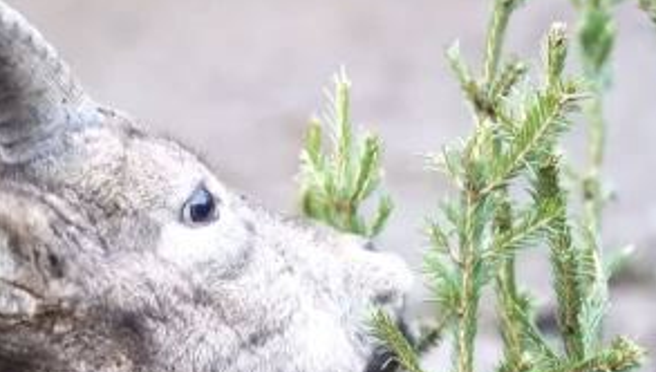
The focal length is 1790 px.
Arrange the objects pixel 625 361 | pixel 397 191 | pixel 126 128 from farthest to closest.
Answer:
pixel 397 191 → pixel 126 128 → pixel 625 361

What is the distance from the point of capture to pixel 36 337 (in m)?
3.76

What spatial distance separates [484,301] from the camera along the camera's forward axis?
7566 millimetres

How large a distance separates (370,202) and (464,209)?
164 inches

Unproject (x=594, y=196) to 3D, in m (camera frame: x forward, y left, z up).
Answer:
(4.59, -0.68, -0.03)

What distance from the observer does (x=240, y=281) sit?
4143 millimetres

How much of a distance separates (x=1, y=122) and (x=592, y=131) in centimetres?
163

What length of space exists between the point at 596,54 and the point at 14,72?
1446 millimetres

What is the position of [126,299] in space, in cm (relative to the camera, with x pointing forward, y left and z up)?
(391, 44, -25)

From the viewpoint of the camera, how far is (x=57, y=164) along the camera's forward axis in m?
3.90

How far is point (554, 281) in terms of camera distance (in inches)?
152

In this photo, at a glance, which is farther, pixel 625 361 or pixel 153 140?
pixel 153 140

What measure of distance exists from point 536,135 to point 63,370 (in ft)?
3.69

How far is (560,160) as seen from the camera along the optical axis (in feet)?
12.0

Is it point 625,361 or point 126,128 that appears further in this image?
point 126,128

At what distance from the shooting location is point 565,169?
4.60 meters

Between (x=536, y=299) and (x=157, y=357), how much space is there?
91 centimetres

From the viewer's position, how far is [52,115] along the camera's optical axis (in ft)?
12.7

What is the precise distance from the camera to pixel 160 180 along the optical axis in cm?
408

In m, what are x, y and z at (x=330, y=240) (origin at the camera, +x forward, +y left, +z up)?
(4.30, -0.01, -0.13)

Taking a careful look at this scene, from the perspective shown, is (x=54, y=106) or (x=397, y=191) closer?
(x=54, y=106)

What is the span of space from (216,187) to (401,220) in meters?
4.67

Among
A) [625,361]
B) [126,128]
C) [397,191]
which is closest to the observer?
[625,361]
